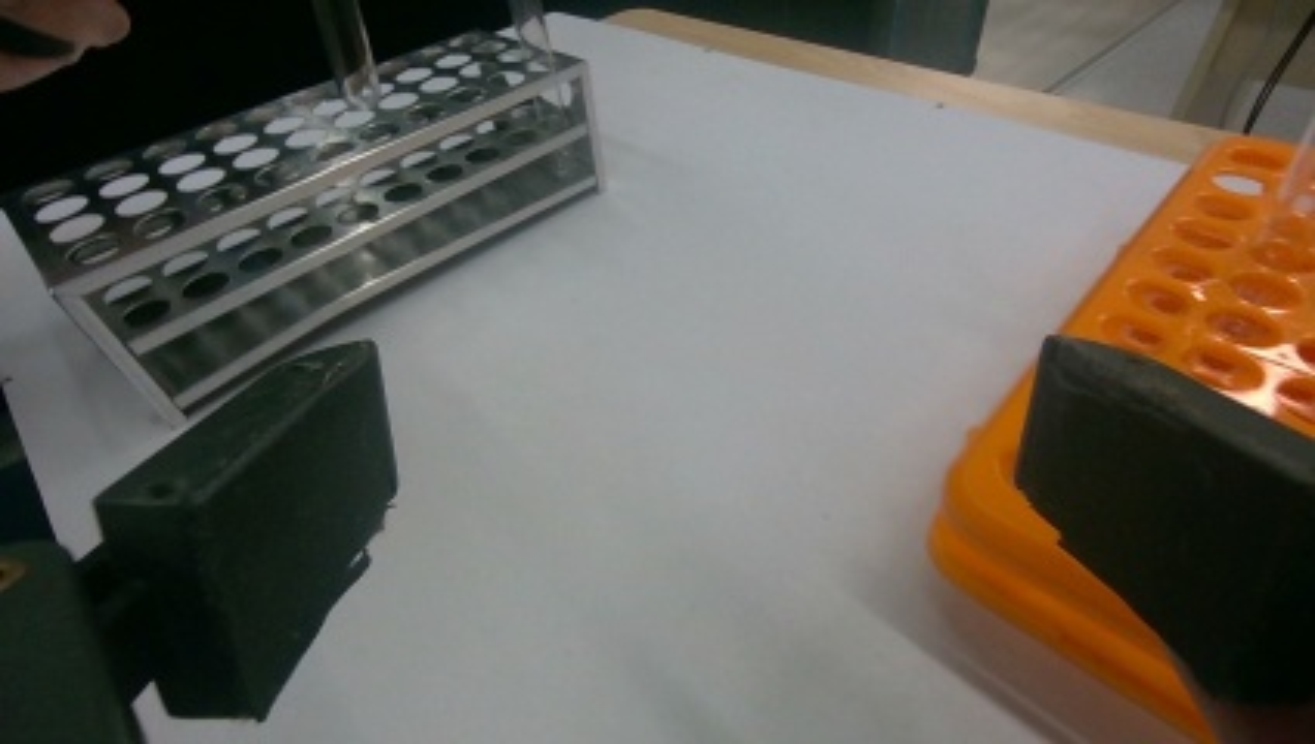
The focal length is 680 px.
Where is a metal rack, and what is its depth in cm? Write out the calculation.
Pixel: (386, 193)
Opposite edges: (73, 316), (593, 132)
Size in pixels = √((593 − 73)² + (316 − 132)²) = 552 px
Real size ≈ 24.0 cm
Distance from the camera = focal length × real size ÷ size in pixels = 680 × 24.0 ÷ 552 = 29.6 cm
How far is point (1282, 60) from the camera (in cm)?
111.3
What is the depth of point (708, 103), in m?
0.464
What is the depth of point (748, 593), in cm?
20.3
